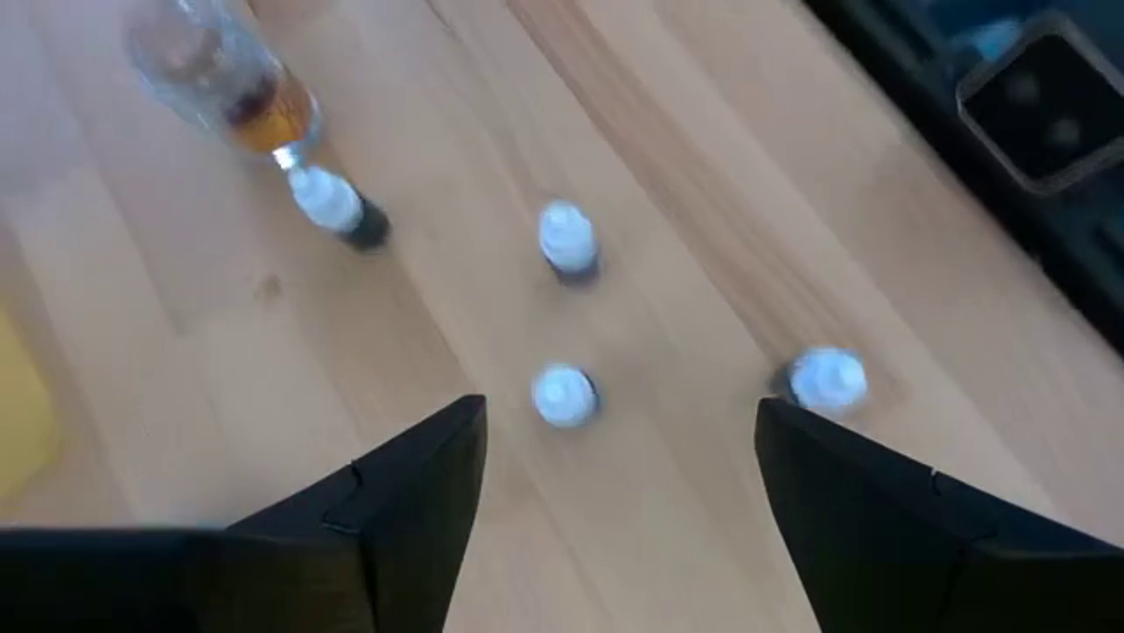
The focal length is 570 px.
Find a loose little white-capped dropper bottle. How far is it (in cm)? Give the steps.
Pixel: (562, 396)
Edge pixels: (542, 418), (585, 374)
Apparent size = √((585 − 542)² + (418 − 374)²) = 62 px
True size ≈ 1.8 cm
Distance = focal length × true size ÷ apparent size = 570 × 1.8 ÷ 62 = 16.5 cm
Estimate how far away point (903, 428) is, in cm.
19.1
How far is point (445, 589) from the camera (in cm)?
8.4
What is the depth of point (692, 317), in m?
0.207
